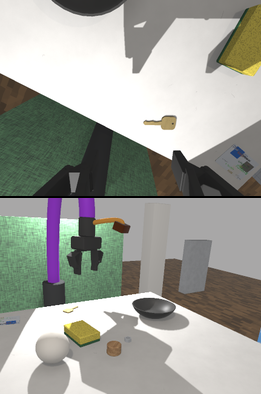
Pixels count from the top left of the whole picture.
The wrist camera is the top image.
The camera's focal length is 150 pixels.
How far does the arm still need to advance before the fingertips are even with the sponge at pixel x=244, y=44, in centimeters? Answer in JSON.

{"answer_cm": 9.5}

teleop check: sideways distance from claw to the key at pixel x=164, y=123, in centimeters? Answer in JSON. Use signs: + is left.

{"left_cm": -5.9}

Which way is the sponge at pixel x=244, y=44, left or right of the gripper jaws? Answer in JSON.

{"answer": "right"}

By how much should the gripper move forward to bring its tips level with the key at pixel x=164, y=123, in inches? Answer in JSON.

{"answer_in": 4.5}

